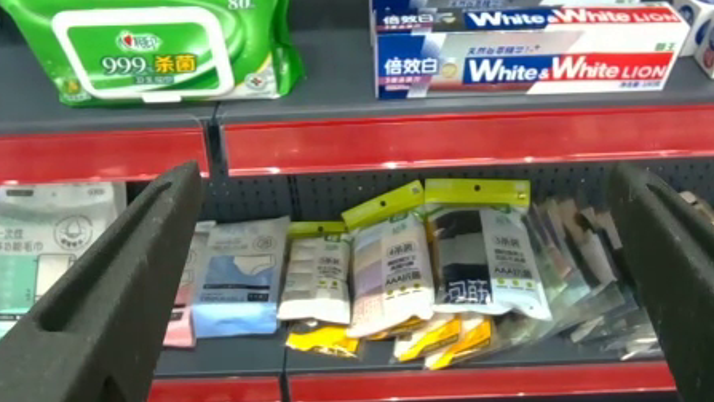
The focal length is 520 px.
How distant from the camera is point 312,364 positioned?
0.711 meters

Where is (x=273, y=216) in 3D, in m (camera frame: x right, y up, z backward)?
(-0.138, -0.026, -0.854)

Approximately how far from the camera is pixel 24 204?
75.5 centimetres

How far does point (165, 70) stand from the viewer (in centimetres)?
39.3

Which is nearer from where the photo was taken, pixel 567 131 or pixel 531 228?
pixel 567 131

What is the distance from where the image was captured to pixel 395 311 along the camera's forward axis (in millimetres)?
685

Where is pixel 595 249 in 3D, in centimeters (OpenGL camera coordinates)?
(33.9, -7.1, -75.6)

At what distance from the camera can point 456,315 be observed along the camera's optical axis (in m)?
0.672

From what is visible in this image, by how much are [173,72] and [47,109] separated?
0.125 metres

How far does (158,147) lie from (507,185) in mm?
541

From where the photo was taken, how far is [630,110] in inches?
15.91

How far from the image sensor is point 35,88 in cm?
45.5

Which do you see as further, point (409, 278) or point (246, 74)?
point (409, 278)

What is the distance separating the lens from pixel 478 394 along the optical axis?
2.261ft

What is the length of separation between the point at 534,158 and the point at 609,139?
6.0 cm

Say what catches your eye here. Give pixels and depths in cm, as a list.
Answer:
- green wipes pack (139, 15): 36.1 cm
- toothpaste boxes (523, 47): 38.6 cm

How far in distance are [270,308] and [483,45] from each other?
483mm

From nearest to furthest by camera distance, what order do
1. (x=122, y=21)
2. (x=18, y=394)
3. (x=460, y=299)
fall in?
(x=18, y=394)
(x=122, y=21)
(x=460, y=299)
